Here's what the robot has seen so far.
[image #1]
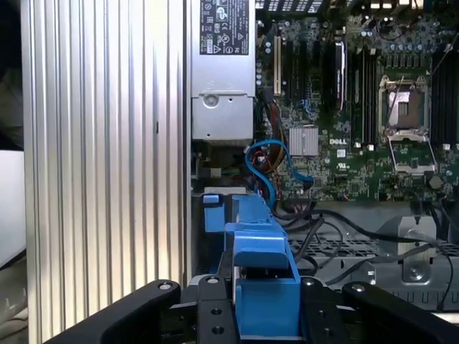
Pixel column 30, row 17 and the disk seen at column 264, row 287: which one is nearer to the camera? It's the disk seen at column 264, row 287.
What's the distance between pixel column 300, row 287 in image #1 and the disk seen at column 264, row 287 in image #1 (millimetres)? The distance is about 13mm.
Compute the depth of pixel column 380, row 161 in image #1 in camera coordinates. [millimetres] Its depth is about 439mm.
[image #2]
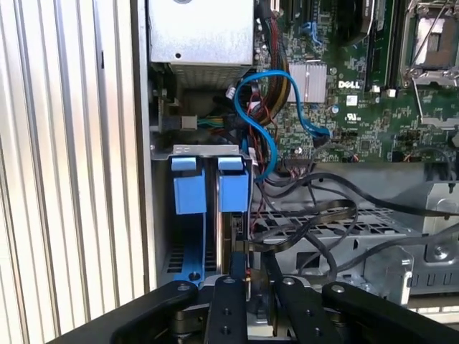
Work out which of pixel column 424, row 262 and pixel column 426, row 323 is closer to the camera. I'd say pixel column 426, row 323.
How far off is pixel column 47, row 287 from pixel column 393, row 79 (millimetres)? About 483mm.
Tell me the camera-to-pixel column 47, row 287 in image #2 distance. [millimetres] I'd say 345mm.
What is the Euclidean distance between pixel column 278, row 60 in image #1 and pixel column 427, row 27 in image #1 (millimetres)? ~240mm
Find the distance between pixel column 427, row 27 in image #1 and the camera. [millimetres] Roughly 433mm from the viewpoint.
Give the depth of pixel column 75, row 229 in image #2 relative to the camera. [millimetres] I'd say 339mm.
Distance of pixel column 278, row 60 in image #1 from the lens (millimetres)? Roughly 420mm from the viewpoint.
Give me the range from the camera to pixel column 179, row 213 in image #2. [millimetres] About 195mm from the camera.
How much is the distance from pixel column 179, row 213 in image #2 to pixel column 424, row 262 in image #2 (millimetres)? Close to 266mm.
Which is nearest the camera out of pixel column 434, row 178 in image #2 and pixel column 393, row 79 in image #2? Pixel column 393, row 79 in image #2 is closer to the camera.
